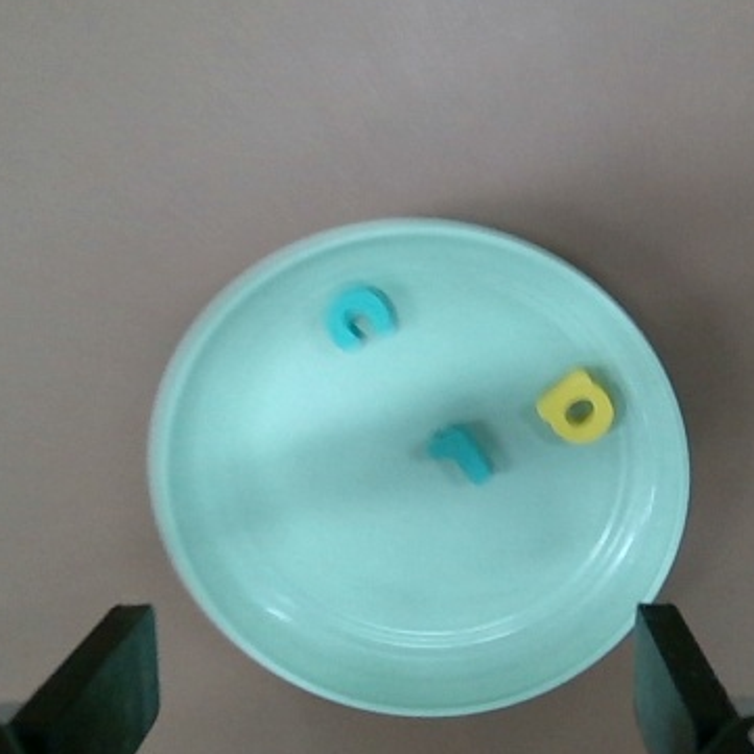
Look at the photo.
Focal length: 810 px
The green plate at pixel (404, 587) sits 178 mm from the gripper's fingertips.
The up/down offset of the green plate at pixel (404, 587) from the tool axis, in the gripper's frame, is 65 mm down.
